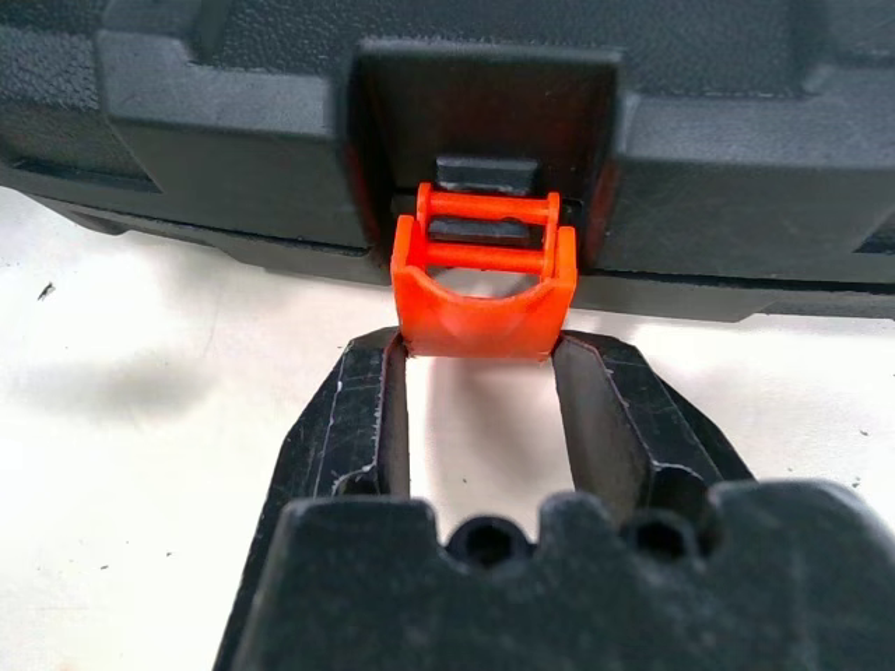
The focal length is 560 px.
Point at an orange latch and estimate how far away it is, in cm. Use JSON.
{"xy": [445, 322], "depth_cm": 9.8}
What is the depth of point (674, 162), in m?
0.07
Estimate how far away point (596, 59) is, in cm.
7.0
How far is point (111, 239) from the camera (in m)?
0.14
